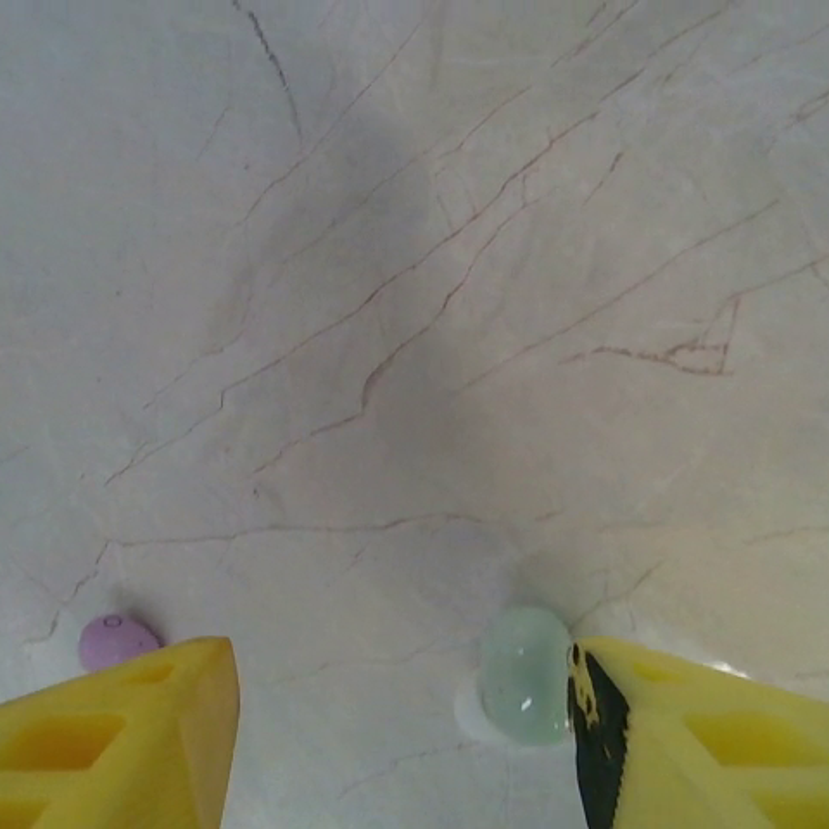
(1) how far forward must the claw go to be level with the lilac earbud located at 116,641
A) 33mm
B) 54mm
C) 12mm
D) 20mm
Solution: B
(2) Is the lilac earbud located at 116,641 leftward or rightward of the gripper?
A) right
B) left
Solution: B
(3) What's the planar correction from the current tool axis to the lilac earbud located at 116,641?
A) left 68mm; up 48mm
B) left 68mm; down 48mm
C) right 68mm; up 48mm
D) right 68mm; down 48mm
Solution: B
